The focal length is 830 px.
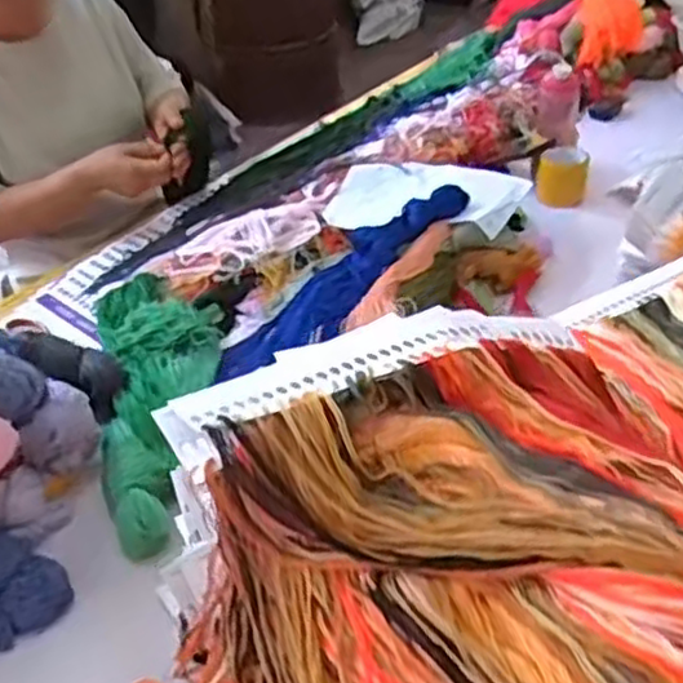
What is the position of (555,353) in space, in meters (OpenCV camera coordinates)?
(0.182, 0.010, 0.698)

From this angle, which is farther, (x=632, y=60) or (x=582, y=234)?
(x=632, y=60)

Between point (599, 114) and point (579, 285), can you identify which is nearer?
point (579, 285)

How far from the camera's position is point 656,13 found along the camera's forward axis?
1898 mm

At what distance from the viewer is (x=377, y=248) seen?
3.798 ft

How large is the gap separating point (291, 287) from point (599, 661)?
81.2cm

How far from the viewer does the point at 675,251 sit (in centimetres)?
115.9

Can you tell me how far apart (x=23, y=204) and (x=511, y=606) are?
3.517ft

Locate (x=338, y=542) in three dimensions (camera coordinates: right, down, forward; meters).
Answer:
(-0.002, 0.137, 0.562)

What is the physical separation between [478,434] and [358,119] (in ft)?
3.907

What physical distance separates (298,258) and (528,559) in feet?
2.680

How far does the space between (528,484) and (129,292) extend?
0.791 meters

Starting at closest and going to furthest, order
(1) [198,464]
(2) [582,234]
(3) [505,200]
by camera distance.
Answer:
(1) [198,464], (3) [505,200], (2) [582,234]

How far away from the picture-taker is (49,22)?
137.0 cm

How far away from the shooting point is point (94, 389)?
1.008 m

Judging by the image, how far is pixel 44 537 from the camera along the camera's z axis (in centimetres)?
89.5

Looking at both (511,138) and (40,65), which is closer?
(40,65)

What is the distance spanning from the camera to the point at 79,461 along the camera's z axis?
3.070ft

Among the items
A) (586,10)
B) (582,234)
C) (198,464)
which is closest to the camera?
(198,464)

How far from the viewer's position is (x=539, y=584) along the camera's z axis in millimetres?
532

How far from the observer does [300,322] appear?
3.726 ft

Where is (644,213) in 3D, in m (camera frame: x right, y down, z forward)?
(0.420, -0.177, 1.139)

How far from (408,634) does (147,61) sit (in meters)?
1.300
